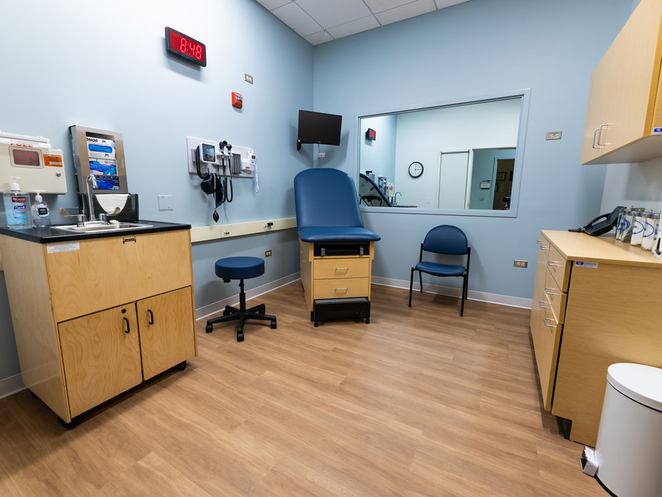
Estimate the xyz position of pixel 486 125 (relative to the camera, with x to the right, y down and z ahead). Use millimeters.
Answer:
(2723, -2163, 5312)

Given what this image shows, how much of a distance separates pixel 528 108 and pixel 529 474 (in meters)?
3.08

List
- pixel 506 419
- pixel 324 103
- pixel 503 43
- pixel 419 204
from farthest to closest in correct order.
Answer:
pixel 419 204, pixel 324 103, pixel 503 43, pixel 506 419

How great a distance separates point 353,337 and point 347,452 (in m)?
1.17

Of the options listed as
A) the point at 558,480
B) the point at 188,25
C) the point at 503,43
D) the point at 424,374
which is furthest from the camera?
the point at 503,43

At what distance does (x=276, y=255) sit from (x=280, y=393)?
85.0 inches

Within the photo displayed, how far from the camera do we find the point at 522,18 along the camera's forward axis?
292 cm

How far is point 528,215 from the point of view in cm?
310

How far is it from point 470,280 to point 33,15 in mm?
4088

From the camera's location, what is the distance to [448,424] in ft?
5.14

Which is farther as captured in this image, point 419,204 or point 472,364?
point 419,204

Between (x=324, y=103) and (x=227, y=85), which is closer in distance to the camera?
(x=227, y=85)

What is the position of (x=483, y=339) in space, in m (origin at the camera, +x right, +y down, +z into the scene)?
(1.26, 0.76, 2.50)

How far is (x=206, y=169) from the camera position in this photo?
2.68 metres

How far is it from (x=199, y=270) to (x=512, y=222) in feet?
10.5

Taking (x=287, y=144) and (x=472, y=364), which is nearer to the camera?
(x=472, y=364)

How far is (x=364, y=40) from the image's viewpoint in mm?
3687

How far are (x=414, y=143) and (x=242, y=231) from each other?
4.35 meters

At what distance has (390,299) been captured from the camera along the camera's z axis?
3455mm

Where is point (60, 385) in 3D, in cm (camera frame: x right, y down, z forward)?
(-131, 66, 139)

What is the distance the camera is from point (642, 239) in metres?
1.59

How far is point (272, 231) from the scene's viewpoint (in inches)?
143

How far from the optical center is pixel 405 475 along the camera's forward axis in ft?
4.18
